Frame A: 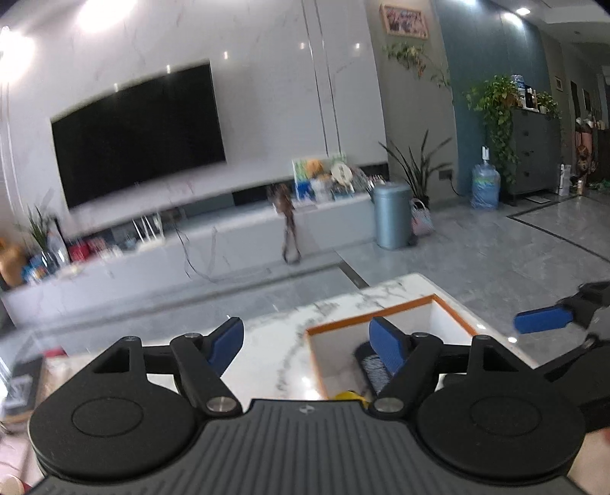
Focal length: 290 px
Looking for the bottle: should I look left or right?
right

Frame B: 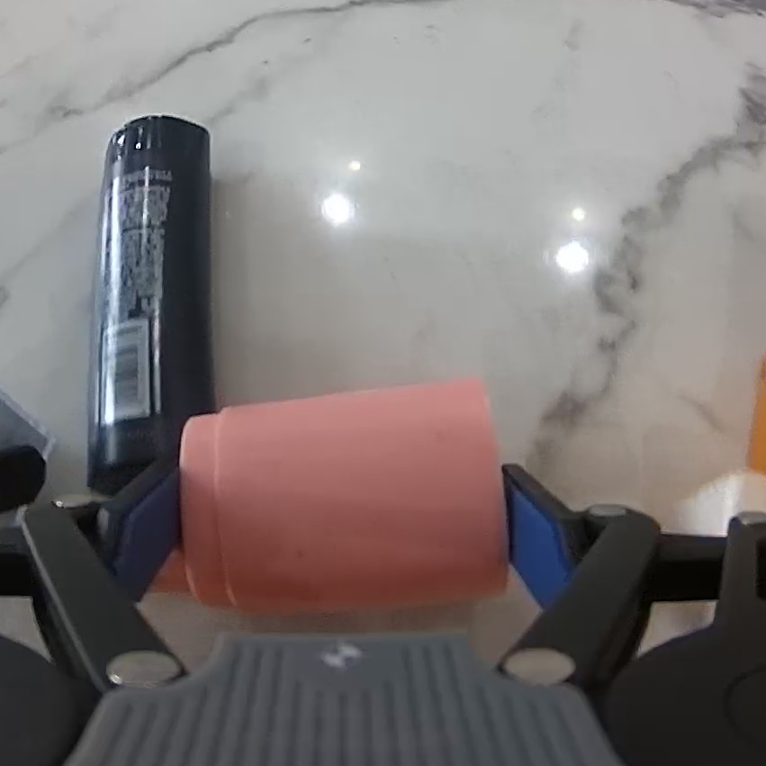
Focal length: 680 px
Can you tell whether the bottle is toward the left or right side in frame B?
left

